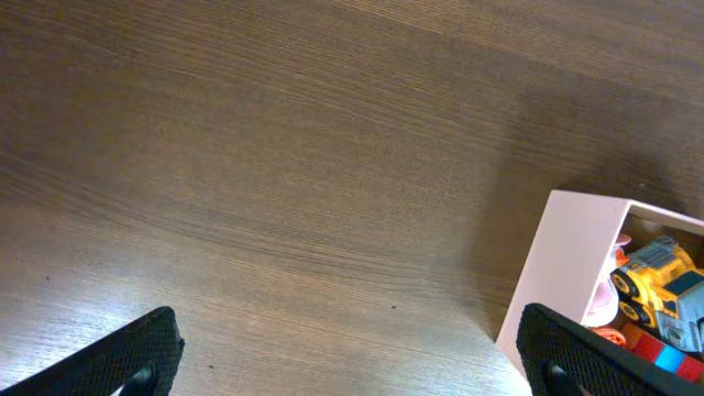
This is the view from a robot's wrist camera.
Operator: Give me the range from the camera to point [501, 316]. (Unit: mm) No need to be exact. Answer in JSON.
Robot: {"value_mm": 398}
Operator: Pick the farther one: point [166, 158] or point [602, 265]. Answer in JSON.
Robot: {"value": "point [166, 158]"}
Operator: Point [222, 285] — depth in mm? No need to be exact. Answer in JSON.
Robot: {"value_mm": 382}
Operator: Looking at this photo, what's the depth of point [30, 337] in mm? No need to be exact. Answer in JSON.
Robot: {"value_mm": 379}
